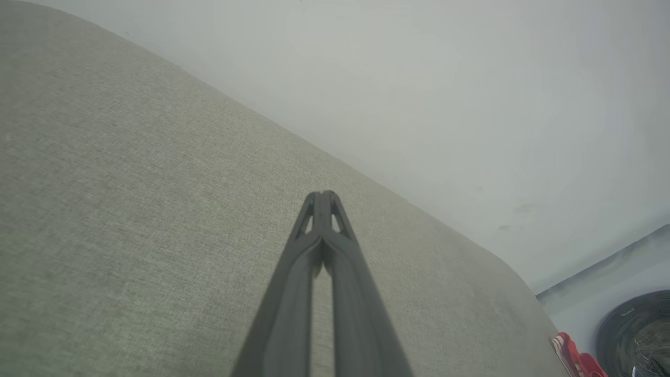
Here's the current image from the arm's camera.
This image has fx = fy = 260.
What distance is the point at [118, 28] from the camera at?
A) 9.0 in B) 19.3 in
B
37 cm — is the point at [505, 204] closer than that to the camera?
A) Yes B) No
B
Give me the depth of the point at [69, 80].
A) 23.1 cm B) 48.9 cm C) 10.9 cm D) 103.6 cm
A
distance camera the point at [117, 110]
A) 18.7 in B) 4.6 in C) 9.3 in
C
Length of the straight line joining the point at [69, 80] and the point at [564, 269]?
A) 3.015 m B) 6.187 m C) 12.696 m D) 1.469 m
D
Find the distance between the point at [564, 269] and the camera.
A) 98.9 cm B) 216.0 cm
A
